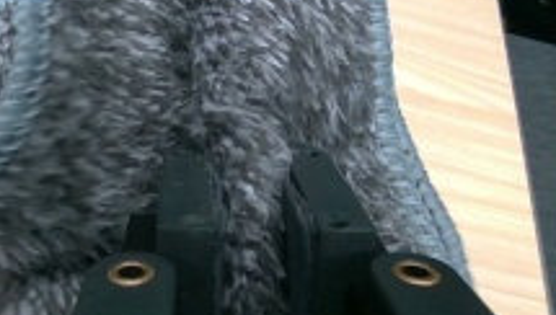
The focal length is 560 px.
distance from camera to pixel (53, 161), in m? 0.092
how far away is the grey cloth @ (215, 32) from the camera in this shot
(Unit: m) 0.103
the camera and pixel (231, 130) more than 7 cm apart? yep
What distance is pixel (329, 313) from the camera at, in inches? 3.2
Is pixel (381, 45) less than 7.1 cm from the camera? nope
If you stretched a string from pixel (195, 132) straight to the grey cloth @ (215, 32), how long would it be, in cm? 1.9
